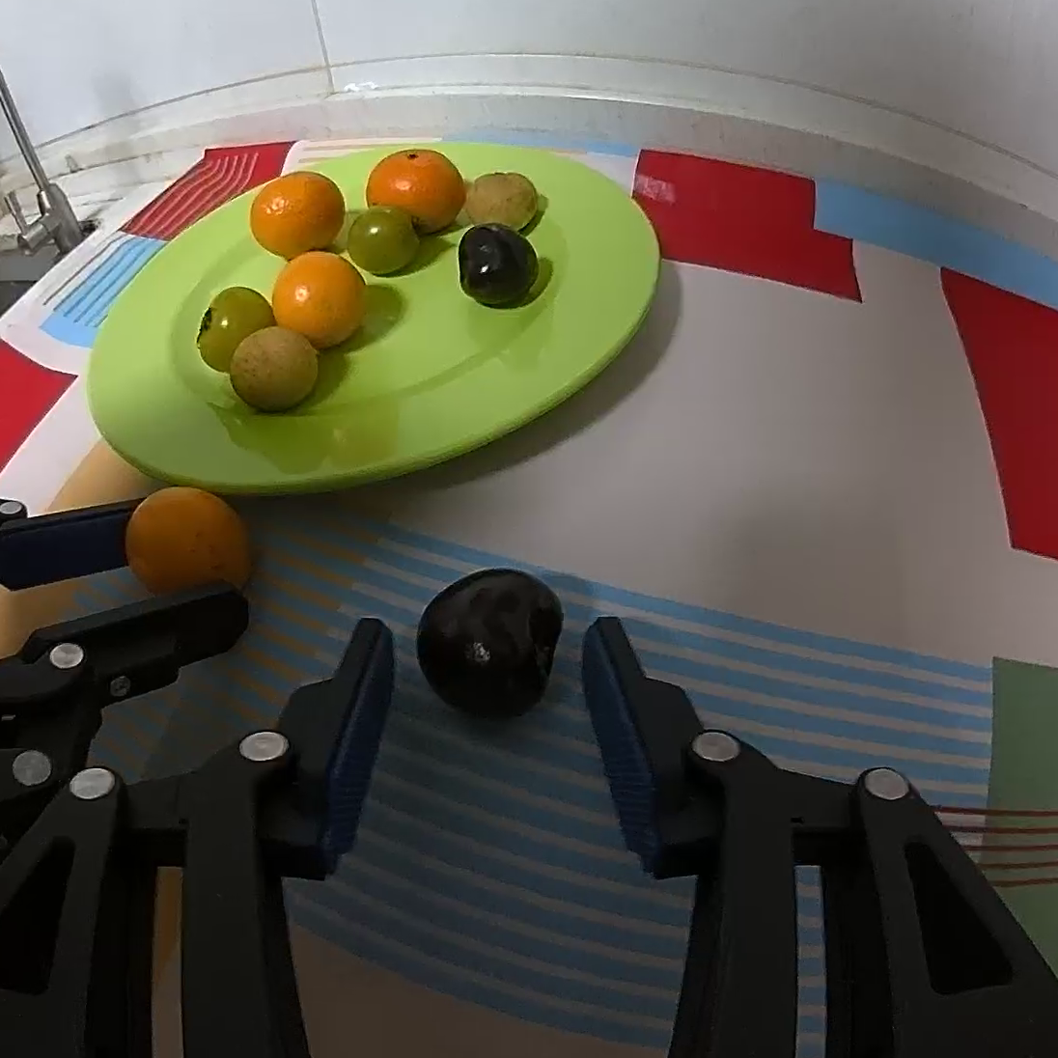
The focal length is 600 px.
To fix the centring error on the orange fruit @ (298, 212), should the camera be rotated left or right? Format: JSON
Answer:
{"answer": "left"}
If the image is rotated 180 degrees, which side of the orange fruit @ (298, 212) does the dark round fruit @ (487, 635) end up on: left or right? Format: JSON
Answer:
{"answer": "left"}
If y counts upward from the bottom of the image, does max(y of the dark round fruit @ (487, 635), y of the orange fruit @ (298, 212)) equal the y of the dark round fruit @ (487, 635)? Format: JSON
Answer:
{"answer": "no"}
Counting pixel rows from the top of the image, which of the dark round fruit @ (487, 635) or the orange fruit @ (298, 212) has the lower row index? Format: JSON
Answer:
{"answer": "the orange fruit"}
